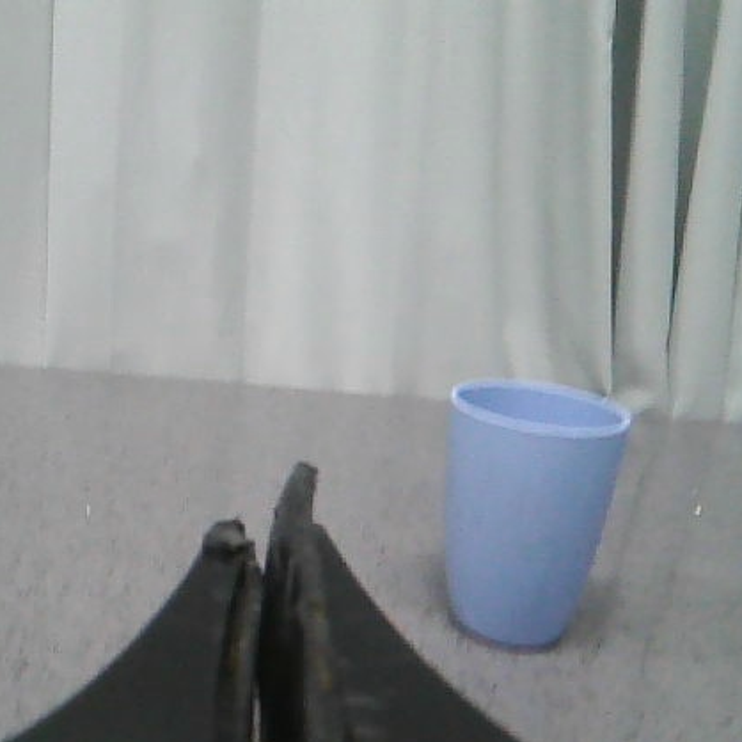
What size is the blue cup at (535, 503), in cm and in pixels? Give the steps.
True span ≈ 12.5 cm
Endpoints: (528, 647), (542, 383)
Span in the image = √((542 - 528)² + (647 - 383)²) = 264 px
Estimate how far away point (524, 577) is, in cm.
38.0
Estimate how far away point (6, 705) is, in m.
0.328
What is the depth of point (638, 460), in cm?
68.6
